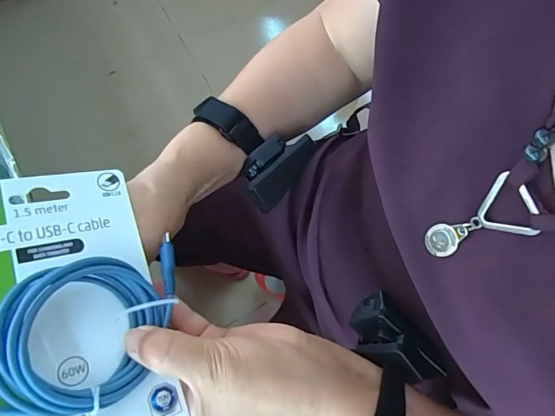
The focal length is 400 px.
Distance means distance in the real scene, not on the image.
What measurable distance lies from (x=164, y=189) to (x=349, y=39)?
190mm

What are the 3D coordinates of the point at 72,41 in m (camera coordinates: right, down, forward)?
(-0.710, -0.575, 1.390)

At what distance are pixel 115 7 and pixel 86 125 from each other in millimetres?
442

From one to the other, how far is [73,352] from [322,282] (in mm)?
240

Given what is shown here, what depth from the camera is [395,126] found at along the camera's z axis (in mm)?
231

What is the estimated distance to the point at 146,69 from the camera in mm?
1508

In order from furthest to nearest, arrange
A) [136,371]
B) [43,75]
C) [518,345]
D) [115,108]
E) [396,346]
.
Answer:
[115,108], [43,75], [396,346], [136,371], [518,345]

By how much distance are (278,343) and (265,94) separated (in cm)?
20.0

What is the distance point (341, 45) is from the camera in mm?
336

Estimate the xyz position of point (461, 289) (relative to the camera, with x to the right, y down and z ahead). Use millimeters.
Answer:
(100, 44, 218)

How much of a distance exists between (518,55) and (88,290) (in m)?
0.25

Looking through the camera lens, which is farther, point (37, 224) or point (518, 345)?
point (37, 224)

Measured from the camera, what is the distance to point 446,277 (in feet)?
0.75

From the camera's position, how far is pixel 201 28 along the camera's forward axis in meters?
1.37

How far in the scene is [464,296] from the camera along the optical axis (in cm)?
21.7

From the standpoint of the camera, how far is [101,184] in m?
0.26

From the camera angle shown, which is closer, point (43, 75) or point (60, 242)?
point (60, 242)

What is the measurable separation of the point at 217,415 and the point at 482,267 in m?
0.16

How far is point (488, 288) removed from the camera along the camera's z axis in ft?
0.67

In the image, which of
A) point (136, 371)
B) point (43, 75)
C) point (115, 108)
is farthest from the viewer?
point (115, 108)

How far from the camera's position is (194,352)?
21.4 cm

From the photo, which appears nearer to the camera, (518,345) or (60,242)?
(518,345)

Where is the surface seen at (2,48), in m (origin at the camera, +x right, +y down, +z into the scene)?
(-0.893, -0.519, 1.306)
